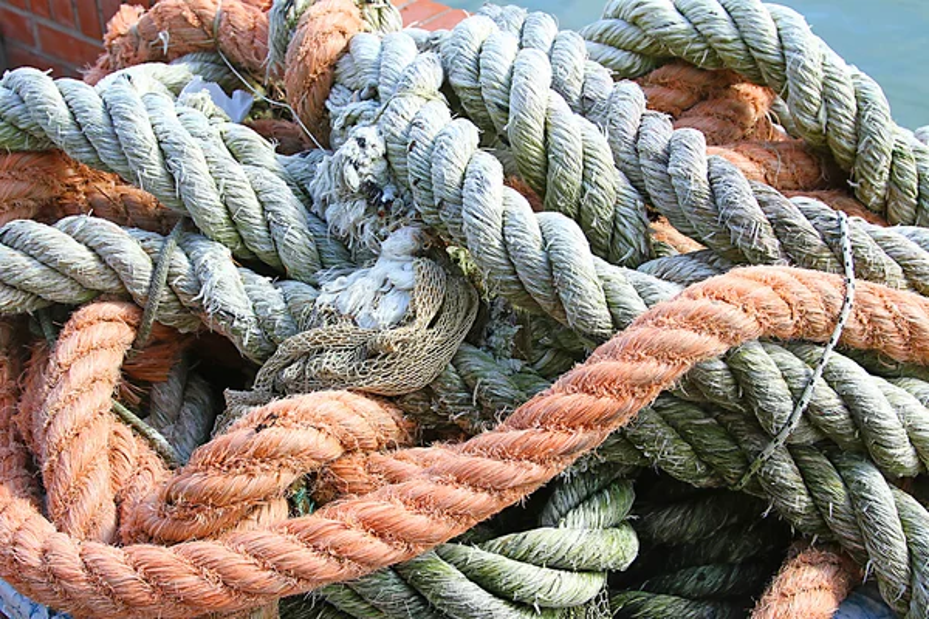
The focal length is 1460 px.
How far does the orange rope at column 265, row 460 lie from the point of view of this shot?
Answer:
approx. 47.2in
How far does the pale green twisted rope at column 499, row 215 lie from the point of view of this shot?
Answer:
approx. 50.4in
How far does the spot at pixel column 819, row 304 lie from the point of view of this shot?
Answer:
approx. 48.2in
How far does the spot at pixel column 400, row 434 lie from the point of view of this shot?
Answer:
approx. 51.5in
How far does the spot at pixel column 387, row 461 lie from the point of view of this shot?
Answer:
approx. 49.5in
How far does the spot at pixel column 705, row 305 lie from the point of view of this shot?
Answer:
approx. 46.9in
